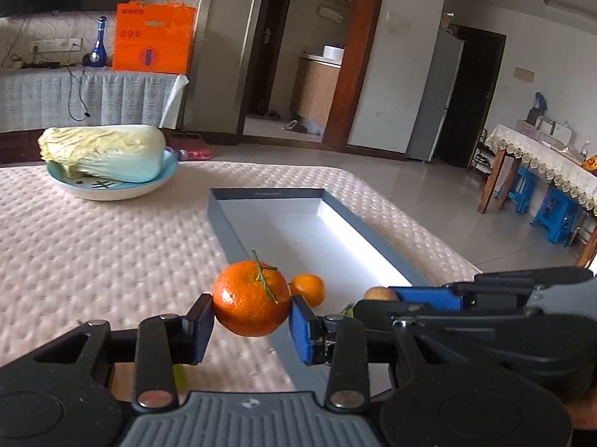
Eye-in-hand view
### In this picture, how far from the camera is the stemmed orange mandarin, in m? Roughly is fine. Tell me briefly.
Approximately 0.14 metres.

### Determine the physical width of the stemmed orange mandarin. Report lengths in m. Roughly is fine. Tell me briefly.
Around 0.04 metres across.

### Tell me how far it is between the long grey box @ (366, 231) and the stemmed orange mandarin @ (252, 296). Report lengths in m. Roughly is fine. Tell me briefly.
About 0.29 metres apart.

